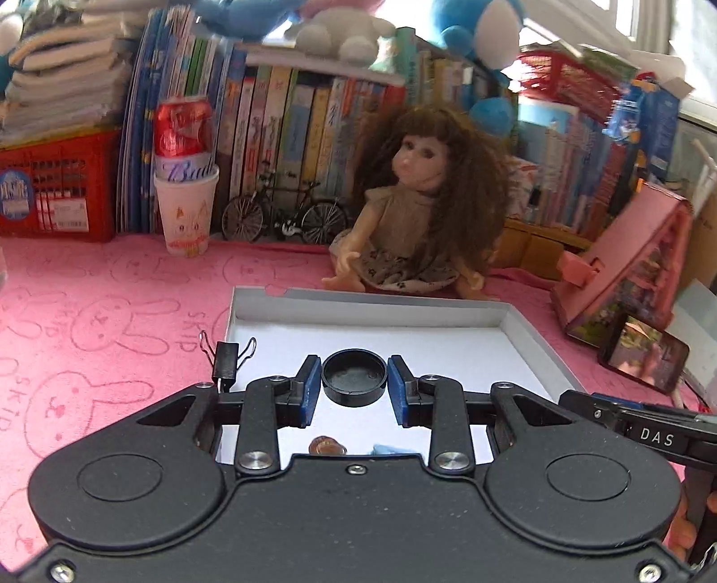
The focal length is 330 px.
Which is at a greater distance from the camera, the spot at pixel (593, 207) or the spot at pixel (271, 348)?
The spot at pixel (593, 207).
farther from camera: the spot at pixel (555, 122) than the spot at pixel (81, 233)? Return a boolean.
True
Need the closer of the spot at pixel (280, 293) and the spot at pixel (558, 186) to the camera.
The spot at pixel (280, 293).
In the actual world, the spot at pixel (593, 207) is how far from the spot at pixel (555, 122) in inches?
Around 8.5 inches.
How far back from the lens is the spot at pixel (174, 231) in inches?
Around 13.0 inches.
